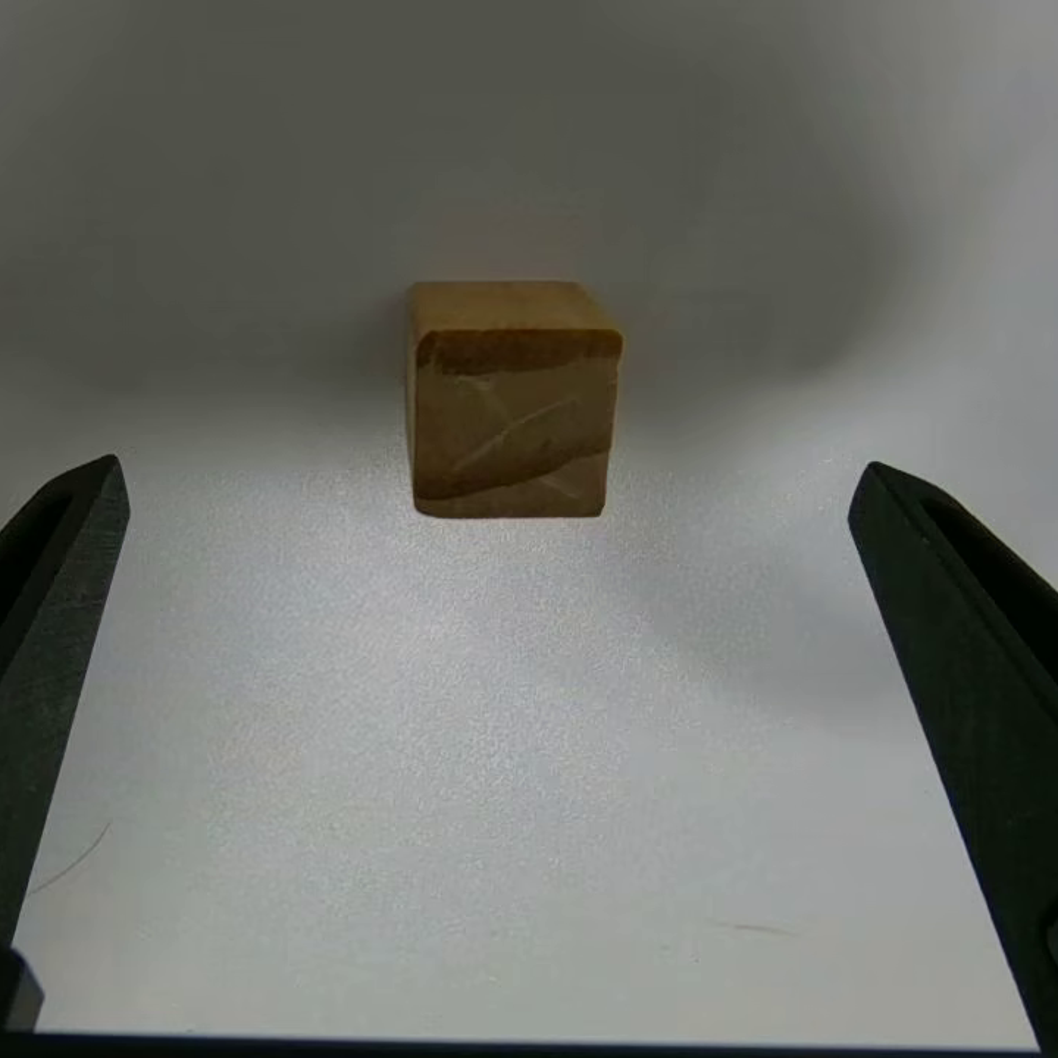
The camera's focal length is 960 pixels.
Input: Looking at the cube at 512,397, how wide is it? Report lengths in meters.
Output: 0.027 meters
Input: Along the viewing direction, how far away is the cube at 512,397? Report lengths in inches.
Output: 4.7 inches
